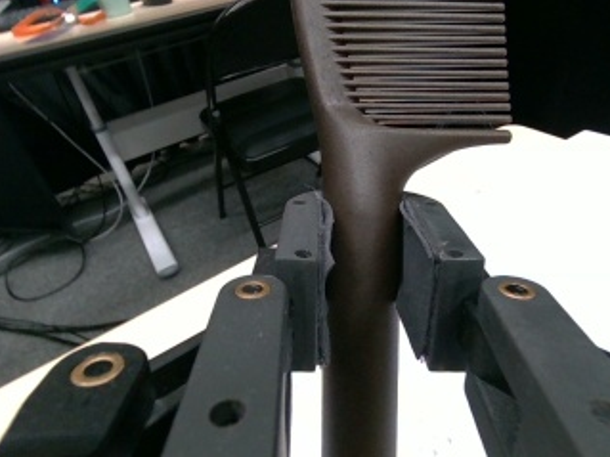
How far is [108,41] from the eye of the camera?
80.6 centimetres

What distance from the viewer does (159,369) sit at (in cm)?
7.0

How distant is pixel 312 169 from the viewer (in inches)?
67.35

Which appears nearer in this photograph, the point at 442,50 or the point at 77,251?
the point at 442,50

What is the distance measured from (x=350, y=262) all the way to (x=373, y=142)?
29mm

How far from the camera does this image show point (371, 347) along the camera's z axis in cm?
10.1

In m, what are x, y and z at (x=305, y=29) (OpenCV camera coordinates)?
(0.000, -0.050, 0.105)

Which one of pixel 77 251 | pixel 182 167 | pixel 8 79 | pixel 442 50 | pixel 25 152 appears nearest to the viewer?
pixel 442 50

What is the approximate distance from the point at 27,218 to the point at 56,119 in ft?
1.18

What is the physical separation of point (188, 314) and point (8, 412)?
0.14 metres

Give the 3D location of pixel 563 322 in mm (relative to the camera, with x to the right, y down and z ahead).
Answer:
(41, 15, 63)

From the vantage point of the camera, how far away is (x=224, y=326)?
0.07 metres

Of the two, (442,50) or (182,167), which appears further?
(182,167)

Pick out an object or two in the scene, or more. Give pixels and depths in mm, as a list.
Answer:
- dark brown comb (362,190): 98 mm

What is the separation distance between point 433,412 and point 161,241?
4.295 ft

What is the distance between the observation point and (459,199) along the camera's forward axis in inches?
16.18

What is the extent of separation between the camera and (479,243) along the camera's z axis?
35.2cm

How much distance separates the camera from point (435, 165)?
1.559ft
